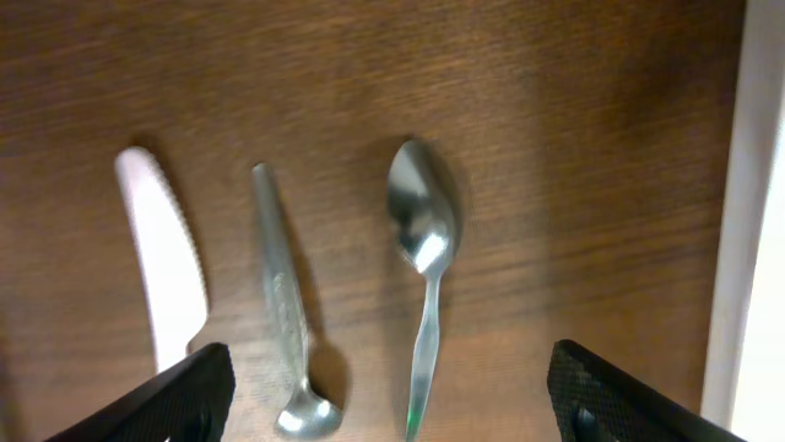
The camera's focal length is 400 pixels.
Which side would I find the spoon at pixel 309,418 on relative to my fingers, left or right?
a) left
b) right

a) left

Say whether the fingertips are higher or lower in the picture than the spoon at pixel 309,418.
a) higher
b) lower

a) higher

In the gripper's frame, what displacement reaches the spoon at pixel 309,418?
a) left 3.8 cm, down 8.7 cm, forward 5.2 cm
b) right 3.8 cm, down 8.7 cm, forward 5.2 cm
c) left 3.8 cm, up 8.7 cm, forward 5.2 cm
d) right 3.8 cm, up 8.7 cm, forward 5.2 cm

a) left 3.8 cm, down 8.7 cm, forward 5.2 cm

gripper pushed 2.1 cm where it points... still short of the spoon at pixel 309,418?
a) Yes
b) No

a) Yes

